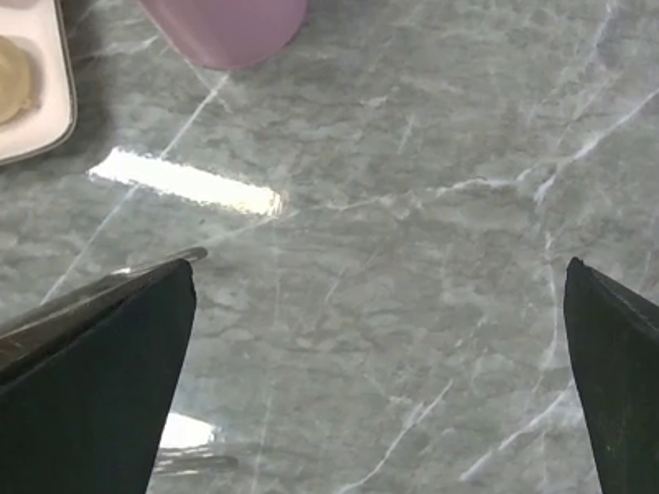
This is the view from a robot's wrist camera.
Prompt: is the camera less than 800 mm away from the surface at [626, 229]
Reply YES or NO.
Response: YES

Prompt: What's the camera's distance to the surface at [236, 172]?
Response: 425 mm

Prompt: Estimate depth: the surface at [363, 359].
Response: 405 mm

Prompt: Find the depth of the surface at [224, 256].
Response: 420 mm

